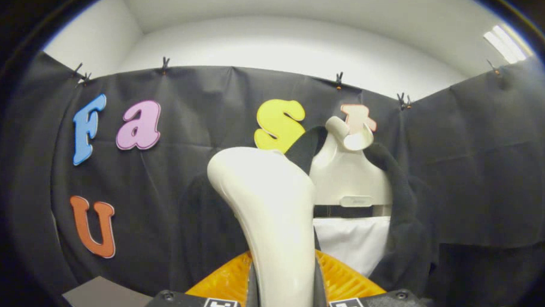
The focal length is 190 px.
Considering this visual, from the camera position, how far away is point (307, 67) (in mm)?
811

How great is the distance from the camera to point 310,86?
786mm

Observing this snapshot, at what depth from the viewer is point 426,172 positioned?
2.071ft

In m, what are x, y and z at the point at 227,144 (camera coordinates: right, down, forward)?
(-0.154, -0.038, 0.645)

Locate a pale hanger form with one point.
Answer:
(350, 177)

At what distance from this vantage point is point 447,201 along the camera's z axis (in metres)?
0.48

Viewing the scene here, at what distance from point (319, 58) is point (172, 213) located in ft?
3.26

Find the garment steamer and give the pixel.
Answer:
[275, 237]

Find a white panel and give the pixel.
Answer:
[355, 243]

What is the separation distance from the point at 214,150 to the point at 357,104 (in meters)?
0.67

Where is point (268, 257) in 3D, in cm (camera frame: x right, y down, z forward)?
(-0.4, 6.8, 9.6)

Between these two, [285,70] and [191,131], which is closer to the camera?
[191,131]

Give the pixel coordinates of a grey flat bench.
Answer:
(103,300)

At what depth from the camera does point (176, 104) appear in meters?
0.64

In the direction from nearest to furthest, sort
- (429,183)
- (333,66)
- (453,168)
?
1. (453,168)
2. (429,183)
3. (333,66)

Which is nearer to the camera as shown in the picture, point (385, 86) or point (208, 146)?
point (208, 146)

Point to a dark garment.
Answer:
(409,219)

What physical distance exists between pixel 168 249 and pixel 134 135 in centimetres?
48.6

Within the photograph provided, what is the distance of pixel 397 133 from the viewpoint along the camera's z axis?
0.82m

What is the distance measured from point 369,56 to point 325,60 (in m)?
0.32

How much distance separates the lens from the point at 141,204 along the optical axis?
538 mm

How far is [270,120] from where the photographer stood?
692mm
